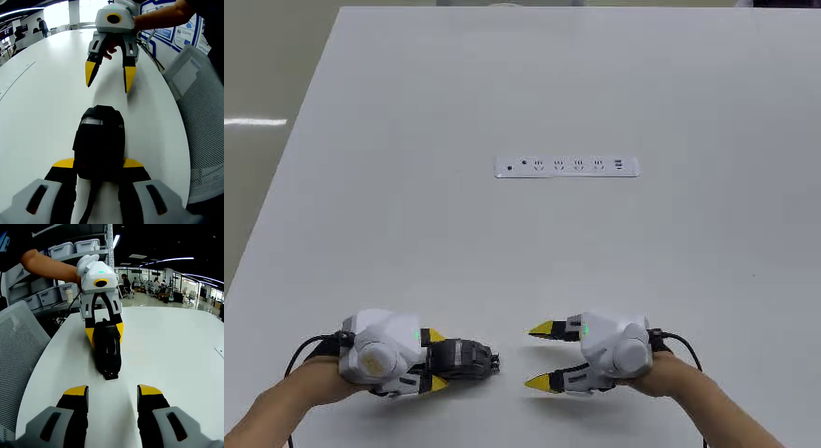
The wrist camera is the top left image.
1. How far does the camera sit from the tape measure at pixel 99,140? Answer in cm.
Estimated at 7.3 centimeters.
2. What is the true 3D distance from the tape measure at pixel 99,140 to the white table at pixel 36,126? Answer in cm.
It's about 15.9 centimeters.
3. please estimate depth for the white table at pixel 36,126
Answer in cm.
Looks like 15.1 centimeters.
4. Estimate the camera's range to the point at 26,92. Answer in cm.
20.3 centimeters from the camera.
